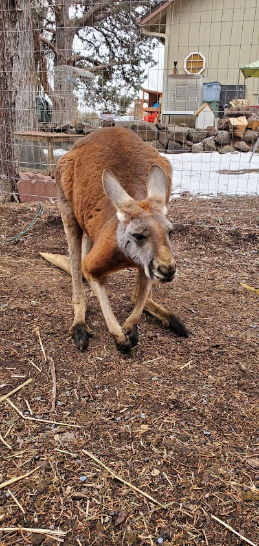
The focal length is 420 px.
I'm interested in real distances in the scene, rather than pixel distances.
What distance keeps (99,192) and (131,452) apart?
1730 millimetres

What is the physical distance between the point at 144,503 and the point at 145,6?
10.5m

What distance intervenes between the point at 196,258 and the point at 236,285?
0.87 metres

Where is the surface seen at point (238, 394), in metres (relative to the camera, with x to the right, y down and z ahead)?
(0.64, 0.72, 2.45)

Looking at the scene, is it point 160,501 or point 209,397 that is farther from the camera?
point 209,397

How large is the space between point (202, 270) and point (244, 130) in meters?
9.03

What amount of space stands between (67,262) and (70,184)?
1135 mm

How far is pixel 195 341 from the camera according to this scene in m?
3.02

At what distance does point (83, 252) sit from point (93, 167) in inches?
33.3

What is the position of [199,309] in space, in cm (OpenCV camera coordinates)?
(59, 31, 356)

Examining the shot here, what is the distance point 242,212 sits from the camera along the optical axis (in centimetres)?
619

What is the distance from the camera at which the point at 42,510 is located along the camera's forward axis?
170 cm

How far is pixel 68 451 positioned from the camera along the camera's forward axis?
1999 mm

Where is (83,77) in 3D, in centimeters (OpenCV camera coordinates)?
(-110, -467, 992)

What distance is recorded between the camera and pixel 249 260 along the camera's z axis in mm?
4828

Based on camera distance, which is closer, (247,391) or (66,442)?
(66,442)

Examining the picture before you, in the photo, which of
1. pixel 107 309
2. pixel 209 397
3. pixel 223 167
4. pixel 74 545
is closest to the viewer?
pixel 74 545

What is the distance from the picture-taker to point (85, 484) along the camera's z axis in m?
1.83

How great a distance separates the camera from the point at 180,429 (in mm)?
2152

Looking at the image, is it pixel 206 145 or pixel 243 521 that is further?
pixel 206 145

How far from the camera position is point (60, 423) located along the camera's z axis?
7.11ft

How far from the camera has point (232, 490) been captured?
1808 mm

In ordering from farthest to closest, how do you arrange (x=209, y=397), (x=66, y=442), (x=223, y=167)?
(x=223, y=167) > (x=209, y=397) > (x=66, y=442)
